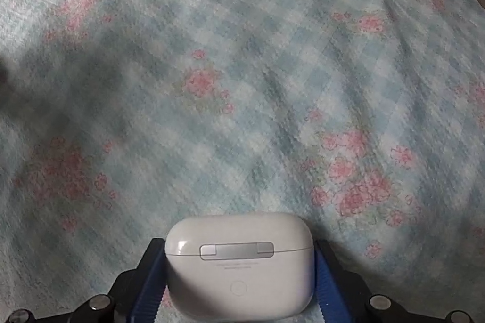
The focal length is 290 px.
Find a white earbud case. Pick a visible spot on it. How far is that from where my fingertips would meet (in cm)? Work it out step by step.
Where the fingertips would meet: pixel (240, 252), depth ≈ 12.9 cm
White earbud case: pixel (241, 266), depth ≈ 9.9 cm
Forward = object depth − fingertip depth = 9.9 − 12.9 = -3.0 cm
Right of the fingertips ≈ 0.0 cm
Down from the fingertips ≈ -0.3 cm
Total distance = √(forward² + right² + down²) = √((-3.0)² + 0.0² + (-0.3)²) = 3.0 cm
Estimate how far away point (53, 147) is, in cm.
13.2
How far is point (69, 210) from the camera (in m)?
0.128
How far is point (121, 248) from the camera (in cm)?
12.5
